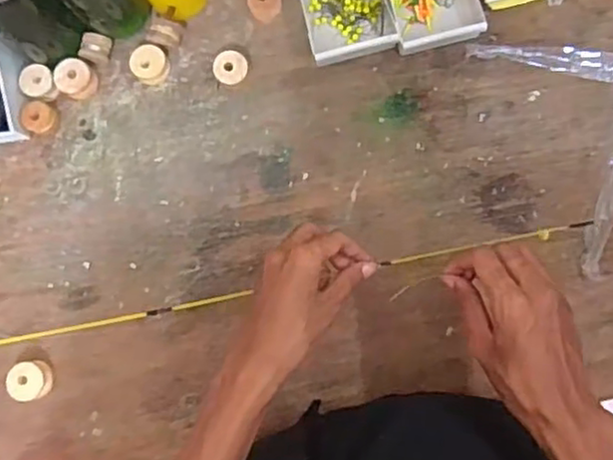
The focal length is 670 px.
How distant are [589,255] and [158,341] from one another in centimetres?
40.7

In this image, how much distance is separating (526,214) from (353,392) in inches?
9.08

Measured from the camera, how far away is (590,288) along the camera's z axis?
60.4 centimetres

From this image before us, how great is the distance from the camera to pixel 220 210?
0.647 meters

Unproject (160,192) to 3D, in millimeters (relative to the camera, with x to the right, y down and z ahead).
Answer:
(-139, -38, 653)

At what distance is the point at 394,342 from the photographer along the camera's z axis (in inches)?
24.90

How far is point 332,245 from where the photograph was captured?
53.0 cm

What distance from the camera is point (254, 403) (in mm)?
477

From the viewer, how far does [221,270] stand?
25.36 inches

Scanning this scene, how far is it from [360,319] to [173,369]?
7.08 inches

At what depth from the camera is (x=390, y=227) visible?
24.91 inches

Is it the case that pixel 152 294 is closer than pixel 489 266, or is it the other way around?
pixel 489 266

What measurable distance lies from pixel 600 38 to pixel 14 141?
57.2cm

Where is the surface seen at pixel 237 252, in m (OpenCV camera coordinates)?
(-0.065, 0.020, 0.645)

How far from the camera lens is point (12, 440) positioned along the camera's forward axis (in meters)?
0.646

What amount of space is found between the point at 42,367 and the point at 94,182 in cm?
17.6

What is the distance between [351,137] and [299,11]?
0.451 ft

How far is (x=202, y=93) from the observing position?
0.657m

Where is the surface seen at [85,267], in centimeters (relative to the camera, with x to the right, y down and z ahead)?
(-20.9, 3.4, 65.4)

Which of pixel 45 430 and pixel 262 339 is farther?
pixel 45 430
